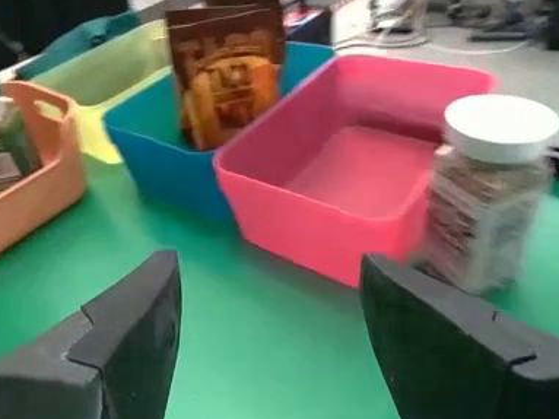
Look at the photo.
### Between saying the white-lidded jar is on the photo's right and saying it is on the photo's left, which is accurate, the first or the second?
the first

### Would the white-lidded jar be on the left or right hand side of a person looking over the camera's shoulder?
right

